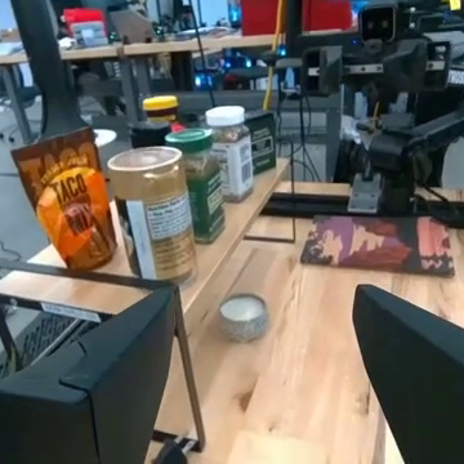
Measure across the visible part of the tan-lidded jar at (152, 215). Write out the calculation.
True size ≈ 4.8 cm
Edges: (129, 219), (190, 210)
Size in pixels = sqrt((190 - 129)^2 + (219 - 210)^2) = 62 px
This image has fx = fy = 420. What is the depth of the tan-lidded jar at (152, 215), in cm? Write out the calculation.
Distance = focal length * true size / size in pixels = 420 * 4.8 / 62 = 32.5 cm
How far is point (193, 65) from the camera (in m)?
2.82
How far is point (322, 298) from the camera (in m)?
0.56
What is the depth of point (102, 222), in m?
0.41
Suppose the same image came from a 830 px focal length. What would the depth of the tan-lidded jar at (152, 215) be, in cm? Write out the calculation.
Distance = focal length * true size / size in pixels = 830 * 4.8 / 62 = 64.3 cm
